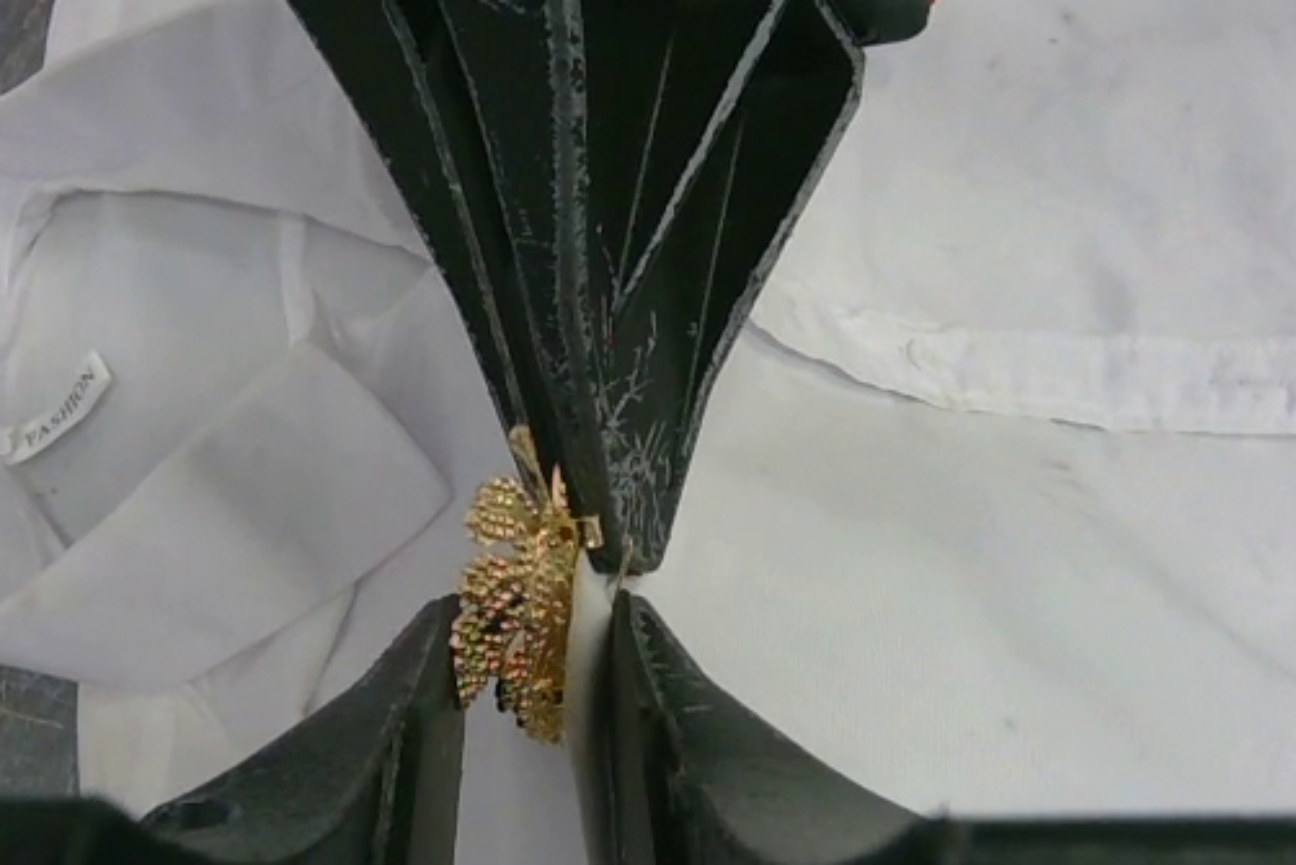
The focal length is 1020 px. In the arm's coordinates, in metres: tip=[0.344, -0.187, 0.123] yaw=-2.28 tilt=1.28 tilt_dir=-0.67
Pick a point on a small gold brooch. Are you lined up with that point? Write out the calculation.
Small gold brooch: at (512, 628)
Spot straight below the gripper: (540, 623)
Error right in the picture ≈ -0.001 m
Error up in the picture ≈ -0.007 m
Picture right, in the arm's axes = (cos(yaw), sin(yaw)) = (cos(-2.28), sin(-2.28)) = (-0.651, -0.759)
Picture up, in the arm's axes = (-sin(yaw), cos(yaw)) = (0.759, -0.651)
Move = error right × picture right + error up × picture up = -0.001 × (-0.651, -0.759) + (-0.007) × (0.759, -0.651) = (-0.005, 0.005) m
Goal = tip + move = (0.344, -0.187) + (-0.005, 0.005) = (0.339, -0.182) m
Length of the move = √((-0.005)² + 0.005²) = 0.007 m
Lined up (within 0.02 m)? 0.007 < 0.02, so yes
